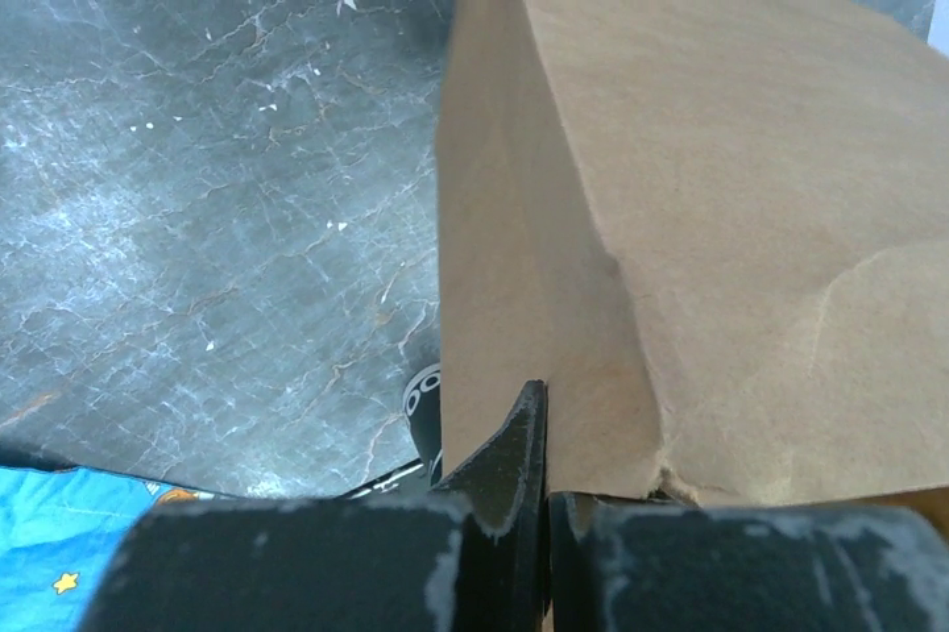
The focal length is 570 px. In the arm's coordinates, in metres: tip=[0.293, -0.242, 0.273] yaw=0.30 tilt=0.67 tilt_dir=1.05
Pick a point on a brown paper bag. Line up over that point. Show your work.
Brown paper bag: pixel (715, 236)
Where the gripper would land: (337, 192)
Offset right in the picture ≈ 0.020 m
Offset up in the picture ≈ 0.047 m, after correcting for the viewing angle (in raw pixels, the point is below the landing spot)
Picture right, in the arm's axes = (cos(yaw), sin(yaw)) = (cos(0.30), sin(0.30)) = (0.955, 0.296)
Picture up, in the arm's axes = (-sin(yaw), cos(yaw)) = (-0.296, 0.955)
Move = offset right × picture right + offset up × picture up = 0.020 × (0.955, 0.296) + 0.047 × (-0.296, 0.955) = (0.005, 0.051) m
New position = tip + move = (0.293, -0.242) + (0.005, 0.051) = (0.298, -0.191) m
Length of the move = √(0.005² + 0.051²) = 0.051 m
Lined up already (within 0.02 m)? 0.051 ≥ 0.02, so no
